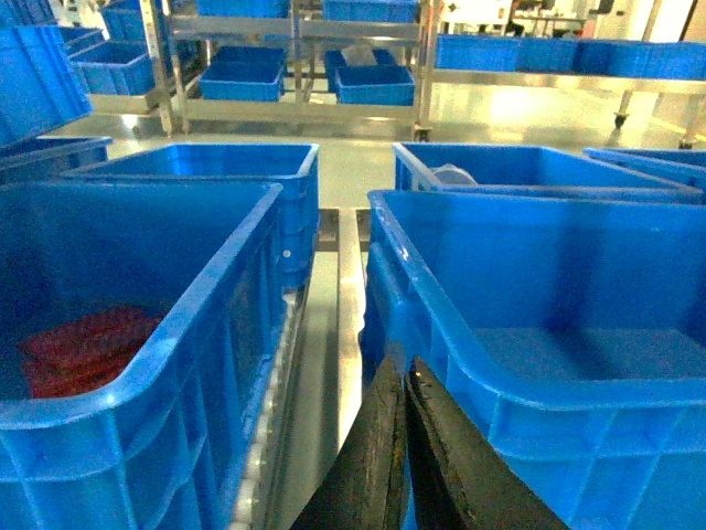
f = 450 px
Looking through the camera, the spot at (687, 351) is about 0.51 meters away.
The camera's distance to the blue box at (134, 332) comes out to 0.45 meters.
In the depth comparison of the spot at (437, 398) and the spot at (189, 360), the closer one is the spot at (437, 398).
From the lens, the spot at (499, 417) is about 0.16 meters away.
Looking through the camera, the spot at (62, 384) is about 0.39 meters away.
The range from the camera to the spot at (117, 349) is 0.42 meters.
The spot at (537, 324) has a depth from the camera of 0.54 meters.
